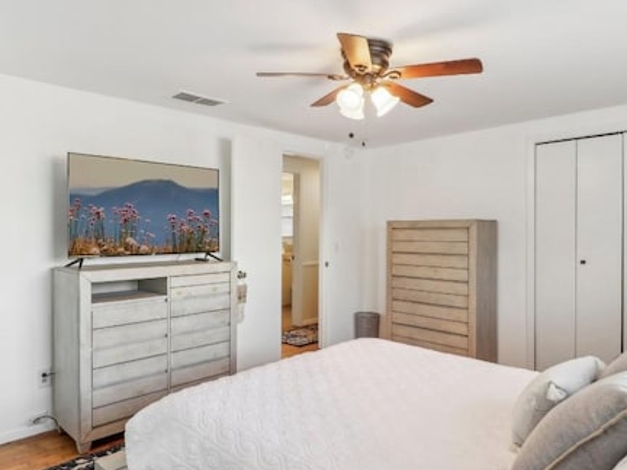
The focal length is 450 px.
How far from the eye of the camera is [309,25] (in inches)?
81.3

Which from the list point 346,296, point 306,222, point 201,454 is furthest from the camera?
point 306,222

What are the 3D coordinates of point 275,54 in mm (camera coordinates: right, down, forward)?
(-211, -962, 2402)

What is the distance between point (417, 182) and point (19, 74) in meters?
3.60

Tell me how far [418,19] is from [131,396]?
2.67m

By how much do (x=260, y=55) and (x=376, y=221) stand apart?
2.98m

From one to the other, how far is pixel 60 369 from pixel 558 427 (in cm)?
276

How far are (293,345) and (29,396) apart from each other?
9.39ft

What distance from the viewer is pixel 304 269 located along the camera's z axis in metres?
6.21

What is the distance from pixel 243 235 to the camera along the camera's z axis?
3827 millimetres

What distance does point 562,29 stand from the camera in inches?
87.5

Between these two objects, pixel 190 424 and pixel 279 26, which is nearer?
pixel 190 424

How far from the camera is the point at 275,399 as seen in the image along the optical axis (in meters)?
1.90

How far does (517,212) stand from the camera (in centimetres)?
416

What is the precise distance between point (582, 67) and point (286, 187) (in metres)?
5.21

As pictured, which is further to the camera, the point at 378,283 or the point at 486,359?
the point at 378,283

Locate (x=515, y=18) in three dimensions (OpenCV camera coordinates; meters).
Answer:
(0.89, -0.96, 2.08)

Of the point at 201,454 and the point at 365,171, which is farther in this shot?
the point at 365,171

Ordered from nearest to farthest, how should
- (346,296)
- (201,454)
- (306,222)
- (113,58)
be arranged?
(201,454) → (113,58) → (346,296) → (306,222)

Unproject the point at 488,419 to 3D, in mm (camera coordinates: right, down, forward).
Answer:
(666, 713, 1778)

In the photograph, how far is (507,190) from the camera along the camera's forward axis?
421 centimetres

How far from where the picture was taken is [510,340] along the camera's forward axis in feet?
13.7

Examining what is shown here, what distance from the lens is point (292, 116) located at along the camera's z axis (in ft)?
12.2
